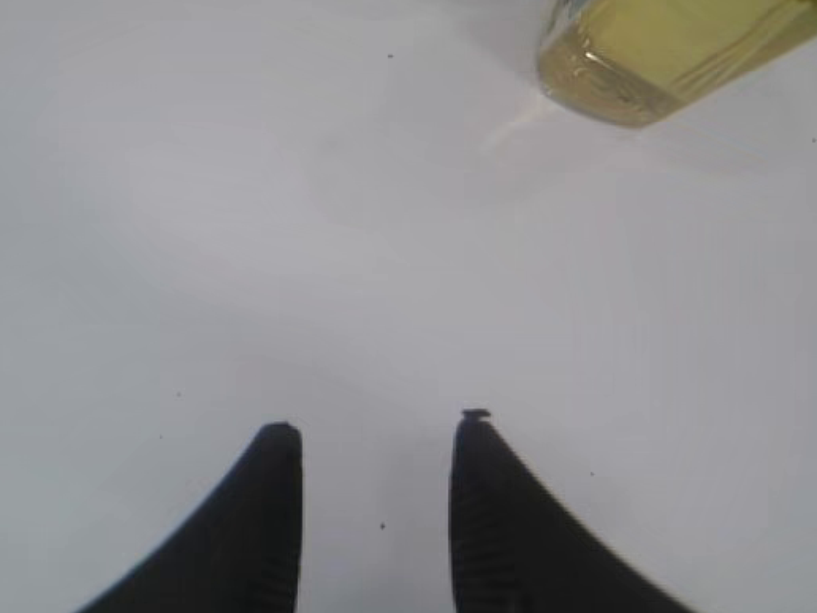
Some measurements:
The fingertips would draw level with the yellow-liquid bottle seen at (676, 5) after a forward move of 141 mm.
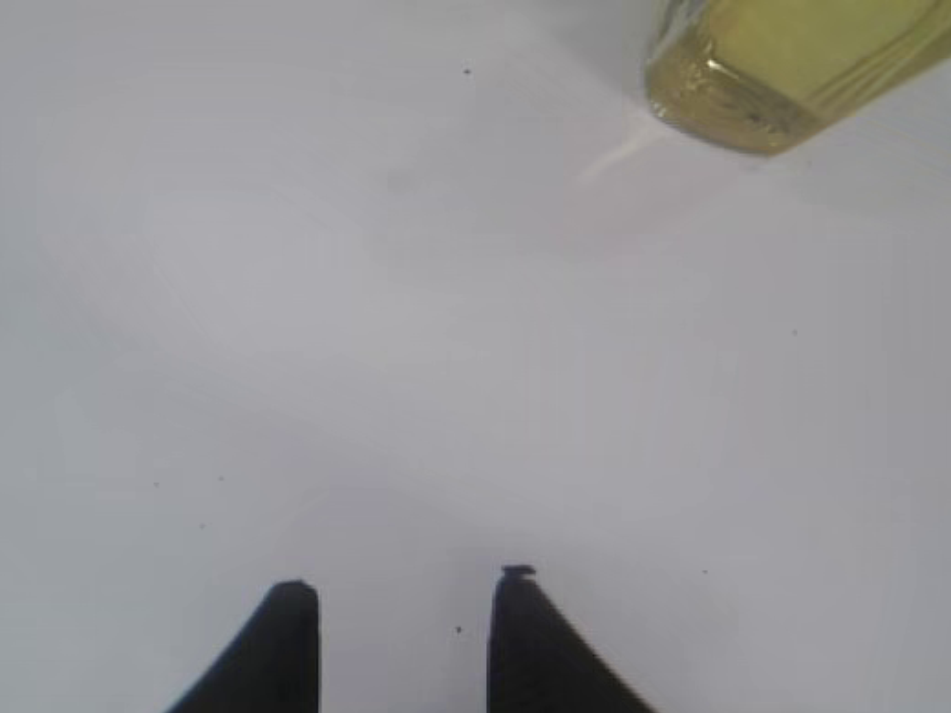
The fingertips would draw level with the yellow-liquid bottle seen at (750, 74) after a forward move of 184 mm.
